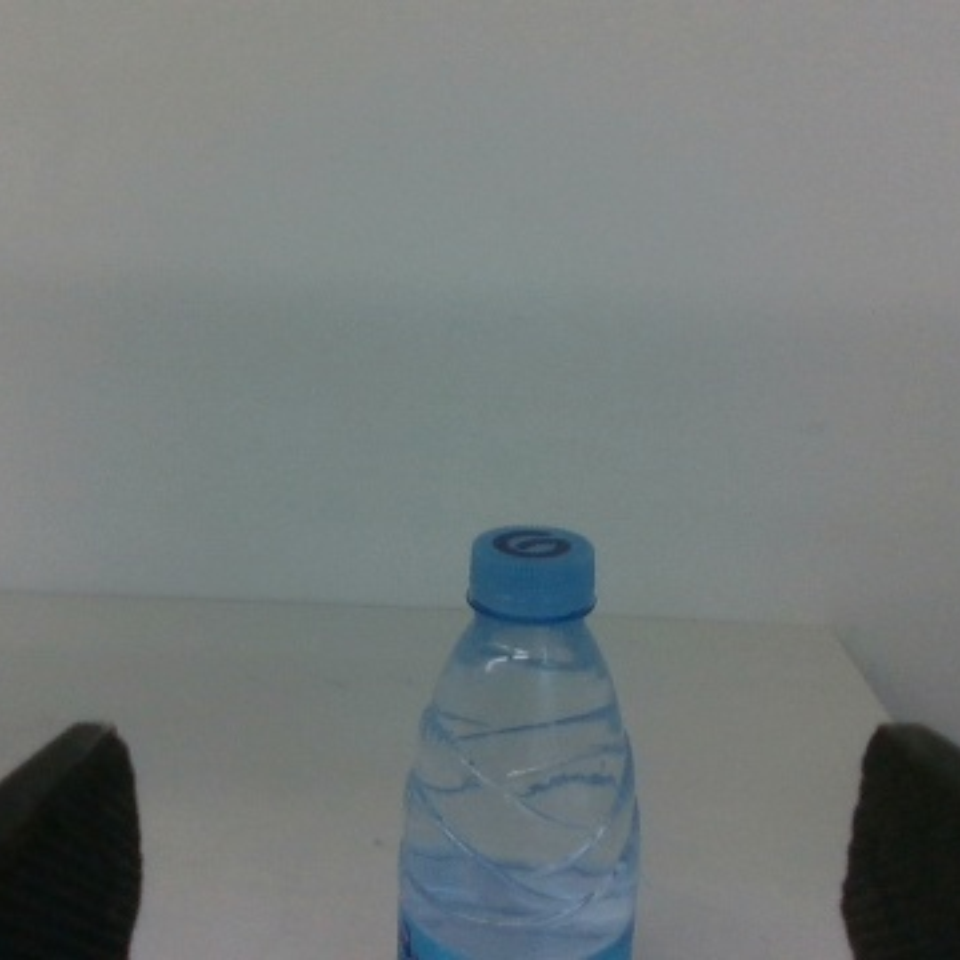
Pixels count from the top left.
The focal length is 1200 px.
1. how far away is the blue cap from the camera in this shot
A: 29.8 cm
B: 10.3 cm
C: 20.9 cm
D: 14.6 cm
A
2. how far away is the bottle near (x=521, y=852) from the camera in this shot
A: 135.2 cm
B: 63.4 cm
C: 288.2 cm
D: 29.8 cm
D
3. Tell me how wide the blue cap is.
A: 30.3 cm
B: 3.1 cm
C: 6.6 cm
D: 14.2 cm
B
